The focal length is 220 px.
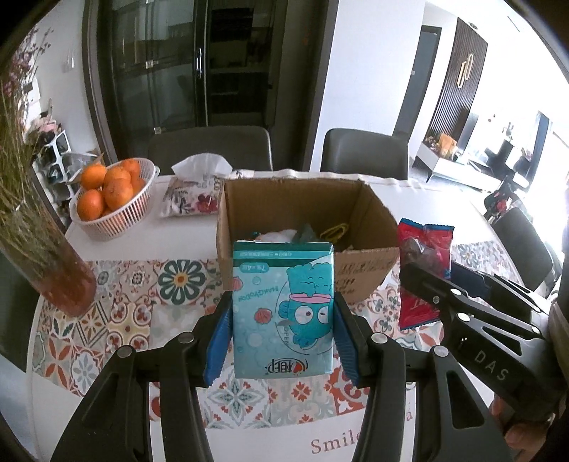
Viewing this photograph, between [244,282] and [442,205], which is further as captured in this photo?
[442,205]

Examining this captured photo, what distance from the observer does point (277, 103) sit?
135.5 cm

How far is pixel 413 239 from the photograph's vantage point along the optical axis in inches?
5.48

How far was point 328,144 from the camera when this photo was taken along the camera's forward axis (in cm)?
63.1

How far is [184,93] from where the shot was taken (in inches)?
42.49

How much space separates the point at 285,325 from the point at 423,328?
1.235 ft

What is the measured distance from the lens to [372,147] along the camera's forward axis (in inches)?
26.21

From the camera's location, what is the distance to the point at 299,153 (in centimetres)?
159.0

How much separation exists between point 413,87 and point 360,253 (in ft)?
11.00

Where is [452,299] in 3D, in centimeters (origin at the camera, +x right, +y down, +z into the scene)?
(9.1, 3.1, 8.7)

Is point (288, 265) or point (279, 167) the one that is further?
point (279, 167)

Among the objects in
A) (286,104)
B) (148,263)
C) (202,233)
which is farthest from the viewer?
(286,104)

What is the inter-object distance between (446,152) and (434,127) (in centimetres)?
39.4

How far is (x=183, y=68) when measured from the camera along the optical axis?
938mm

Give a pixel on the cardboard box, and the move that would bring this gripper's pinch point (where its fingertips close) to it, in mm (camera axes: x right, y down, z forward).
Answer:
(306,227), offset (40, -59, 230)

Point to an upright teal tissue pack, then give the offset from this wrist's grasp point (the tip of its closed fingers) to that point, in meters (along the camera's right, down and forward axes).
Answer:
(283,309), offset (0.001, -0.003, -0.029)

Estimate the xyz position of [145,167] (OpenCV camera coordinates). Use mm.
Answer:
(-369, -200, 485)

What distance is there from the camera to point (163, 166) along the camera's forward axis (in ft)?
1.80

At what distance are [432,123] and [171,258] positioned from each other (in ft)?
9.97
